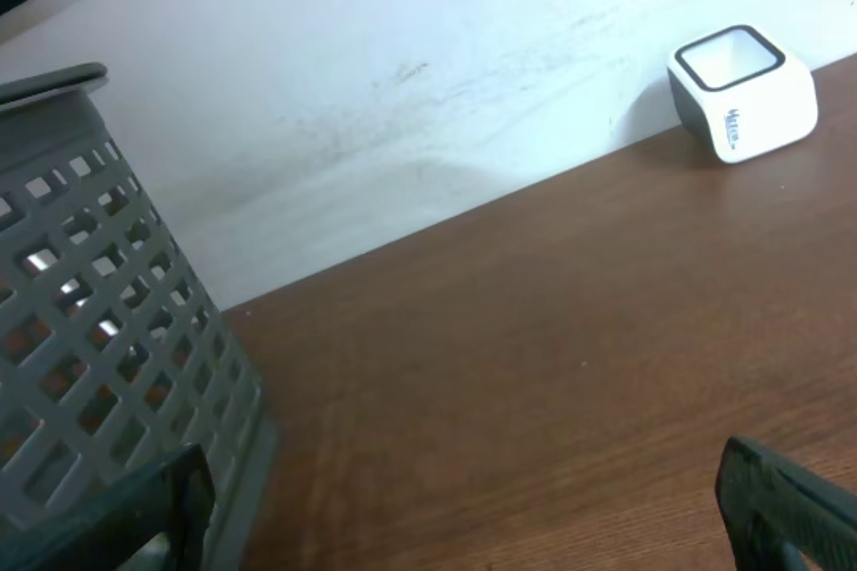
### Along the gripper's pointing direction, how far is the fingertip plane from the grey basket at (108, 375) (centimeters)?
14 centimeters

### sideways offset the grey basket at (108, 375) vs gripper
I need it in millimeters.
left by 181 millimeters

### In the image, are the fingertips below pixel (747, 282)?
yes

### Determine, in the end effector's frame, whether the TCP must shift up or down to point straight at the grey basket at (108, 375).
down

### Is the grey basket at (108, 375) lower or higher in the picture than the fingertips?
higher

